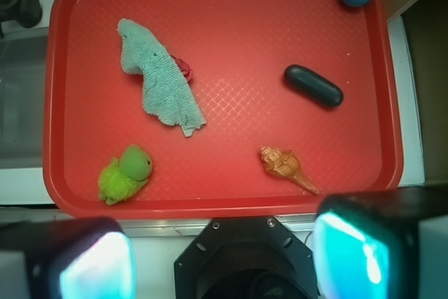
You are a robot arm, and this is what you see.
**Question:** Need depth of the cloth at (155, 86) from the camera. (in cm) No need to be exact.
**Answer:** approximately 26 centimeters

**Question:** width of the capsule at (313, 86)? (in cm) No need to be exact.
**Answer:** approximately 3 centimeters

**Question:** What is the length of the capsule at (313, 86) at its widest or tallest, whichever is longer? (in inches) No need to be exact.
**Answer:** approximately 3 inches

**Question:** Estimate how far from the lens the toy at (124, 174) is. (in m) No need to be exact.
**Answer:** approximately 0.26 meters

